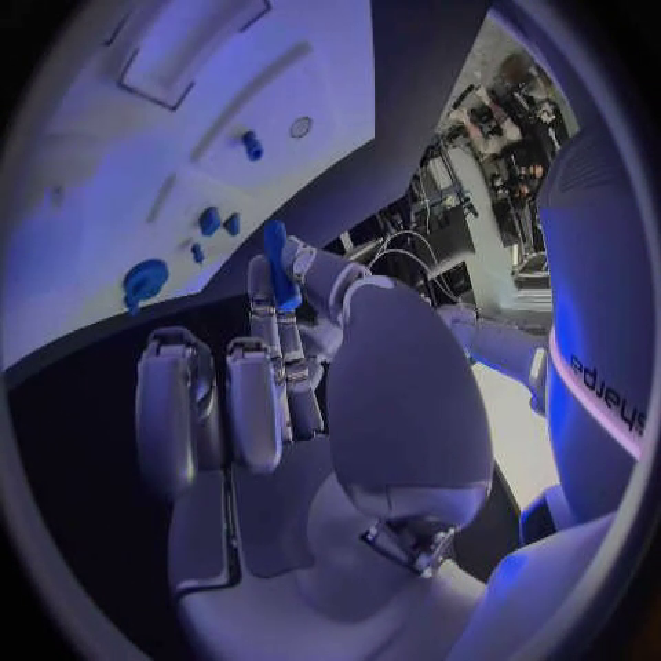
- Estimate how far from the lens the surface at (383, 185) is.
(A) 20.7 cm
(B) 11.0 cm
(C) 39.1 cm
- (C) 39.1 cm
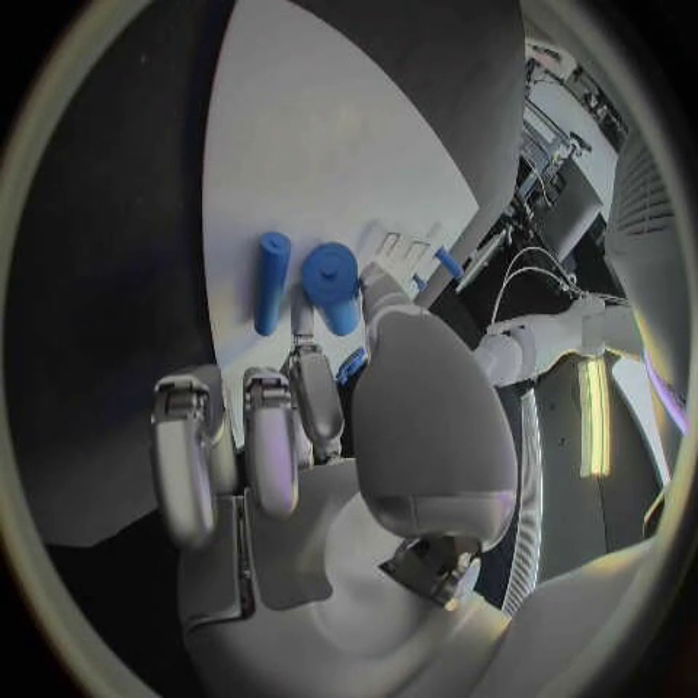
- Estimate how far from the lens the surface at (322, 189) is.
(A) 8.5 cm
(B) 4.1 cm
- (A) 8.5 cm
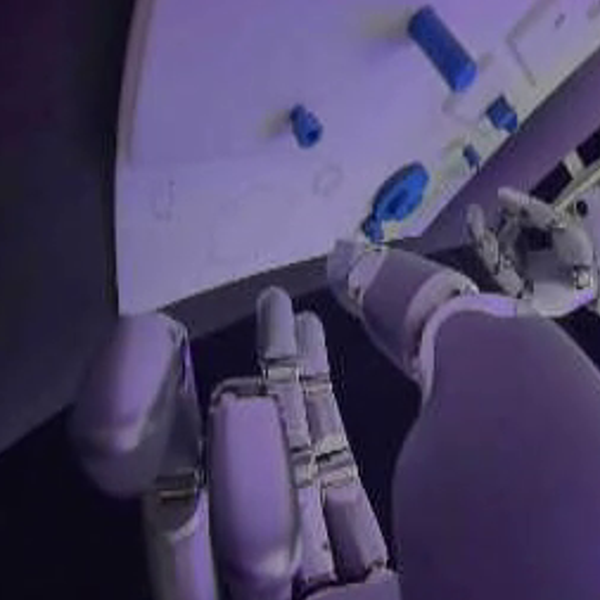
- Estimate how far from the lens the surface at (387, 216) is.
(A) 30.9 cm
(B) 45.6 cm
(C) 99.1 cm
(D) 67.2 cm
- (A) 30.9 cm
